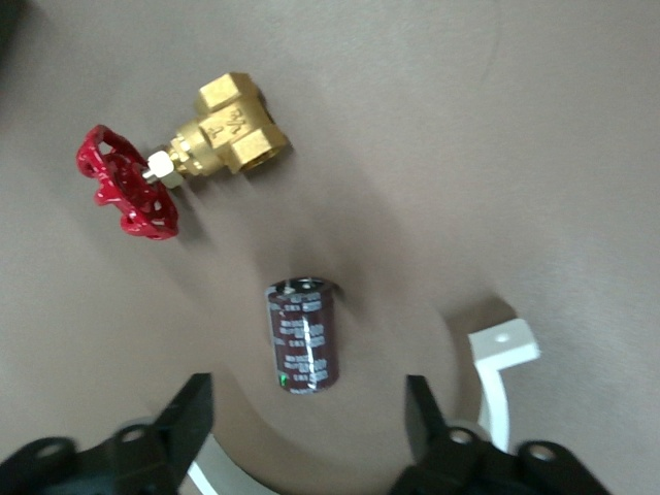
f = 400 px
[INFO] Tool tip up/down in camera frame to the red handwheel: Up
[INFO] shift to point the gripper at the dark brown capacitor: Left by 0.3 cm, then up by 2.5 cm
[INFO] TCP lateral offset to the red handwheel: Left by 7.0 cm
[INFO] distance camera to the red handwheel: 15.6 cm
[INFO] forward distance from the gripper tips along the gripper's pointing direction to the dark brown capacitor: 1.2 cm
